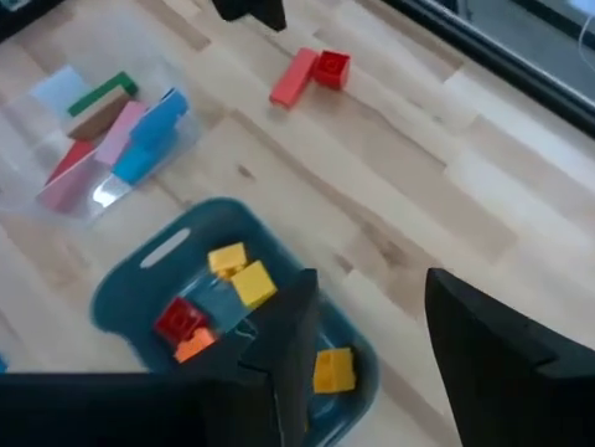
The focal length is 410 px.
Q: Were the photo reflected across its horizontal midline, where would the red cube @ x=184, y=318 end up, left or right? Answer in JSON.
A: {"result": "left"}
Q: Seen from the wrist camera, if the arm fetches the red cube @ x=184, y=318 and brings it back to the gripper's starting point, is the trip back a move to the left? Answer in JSON.
A: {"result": "no"}
Q: To shove the teal rectangular plastic tray @ x=144, y=281 toward the middle of the image, which side of it do you press on, left or right? Answer in JSON.
A: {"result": "left"}
